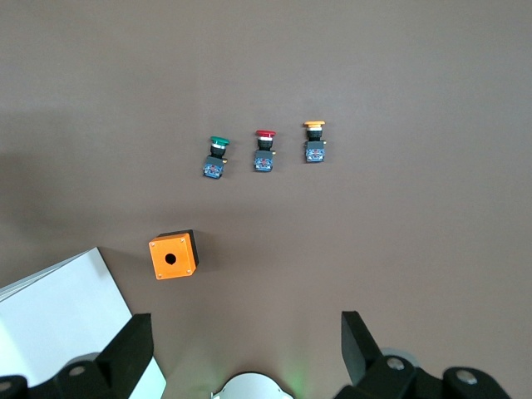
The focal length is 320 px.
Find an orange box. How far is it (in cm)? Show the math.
Pixel: (174, 253)
Opposite edges: (152, 259), (196, 251)
Apparent span = sqrt((196 - 152)**2 + (259 - 251)**2) = 45 px
True span ~ 8.6 cm
Distance = focal length * true span / apparent span = 320 * 8.6 / 45 = 61.2 cm
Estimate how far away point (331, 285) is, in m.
0.693
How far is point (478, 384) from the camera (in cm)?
9.1
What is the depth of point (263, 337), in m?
0.716
